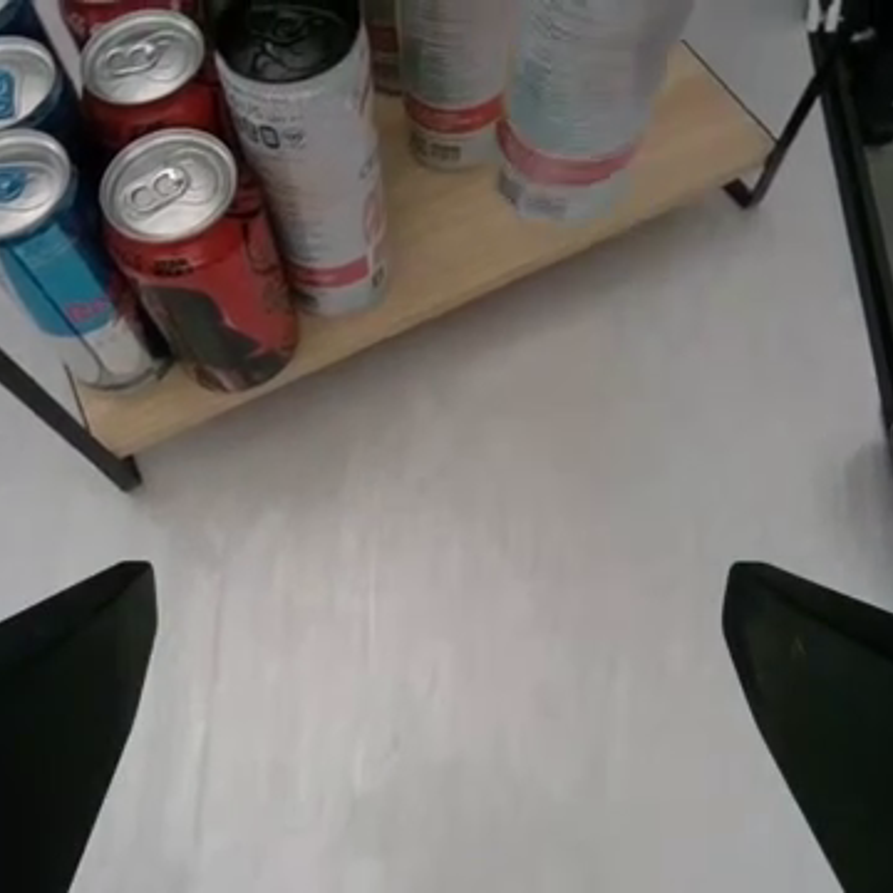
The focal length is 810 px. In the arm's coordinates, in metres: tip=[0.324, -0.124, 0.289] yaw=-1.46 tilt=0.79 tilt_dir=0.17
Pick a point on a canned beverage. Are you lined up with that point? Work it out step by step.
Canned beverage: pixel (18, 214)
Spot straight below the gripper: (426, 761)
Offset right in the image ≈ -0.144 m
Offset up in the image ≈ 0.179 m
Image right, in the arm's axes = (cos(yaw), sin(yaw)) = (cos(-1.46), sin(-1.46)) = (0.111, -0.994)
Image up, in the arm's axes = (-sin(yaw), cos(yaw)) = (0.994, 0.111)
Move = offset right × image right + offset up × image up = -0.144 × (0.111, -0.994) + 0.179 × (0.994, 0.111) = (0.162, 0.163) m
New position = tip + move = (0.324, -0.124) + (0.162, 0.163) = (0.486, 0.039) m
Length of the move = √(0.162² + 0.163²) = 0.230 m
Lined up (within 0.02 m)? 0.230 ≥ 0.02, so no
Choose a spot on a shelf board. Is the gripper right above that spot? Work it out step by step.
Shelf board: pixel (465, 249)
Spot straight below the gripper: (426, 761)
Offset right in the image ≈ 0.031 m
Offset up in the image ≈ 0.252 m
Image right, in the arm's axes = (cos(yaw), sin(yaw)) = (cos(-1.46), sin(-1.46)) = (0.111, -0.994)
Image up, in the arm's axes = (-sin(yaw), cos(yaw)) = (0.994, 0.111)
Move = offset right × image right + offset up × image up = 0.031 × (0.111, -0.994) + 0.252 × (0.994, 0.111) = (0.254, -0.003) m
New position = tip + move = (0.324, -0.124) + (0.254, -0.003) = (0.578, -0.127) m
Length of the move = √(0.254² + (-0.003)²) = 0.254 m
Lined up (within 0.02 m)? 0.254 ≥ 0.02, so no
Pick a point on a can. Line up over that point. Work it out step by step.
Can: pixel (189, 236)
Spot straight below the gripper: (426, 761)
Offset right in the image ≈ -0.082 m
Offset up in the image ≈ 0.173 m
Image right, in the arm's axes = (cos(yaw), sin(yaw)) = (cos(-1.46), sin(-1.46)) = (0.111, -0.994)
Image up, in the arm's axes = (-sin(yaw), cos(yaw)) = (0.994, 0.111)
Move = offset right × image right + offset up × image up = -0.082 × (0.111, -0.994) + 0.173 × (0.994, 0.111) = (0.163, 0.101) m
New position = tip + move = (0.324, -0.124) + (0.163, 0.101) = (0.487, -0.023) m
Length of the move = √(0.163² + 0.101²) = 0.192 m
Lined up to begin with (within 0.02 m)? 0.192 ≥ 0.02, so no
